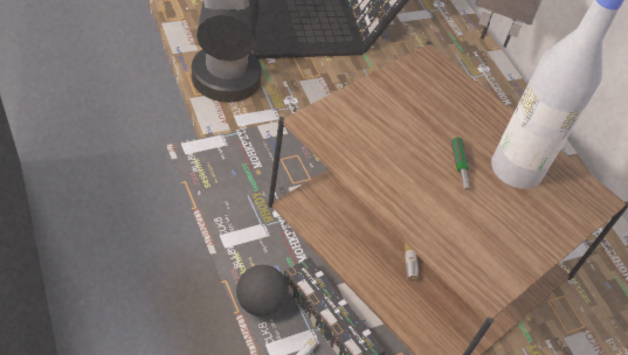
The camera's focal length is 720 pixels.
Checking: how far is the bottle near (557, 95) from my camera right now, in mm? 853 millimeters.
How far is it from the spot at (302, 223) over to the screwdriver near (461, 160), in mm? 287 millimeters.
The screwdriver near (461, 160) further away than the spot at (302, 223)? No.
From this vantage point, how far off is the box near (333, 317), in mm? 1001 millimeters.
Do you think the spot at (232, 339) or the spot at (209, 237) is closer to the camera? The spot at (209, 237).
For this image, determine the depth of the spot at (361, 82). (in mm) 1075 millimeters.
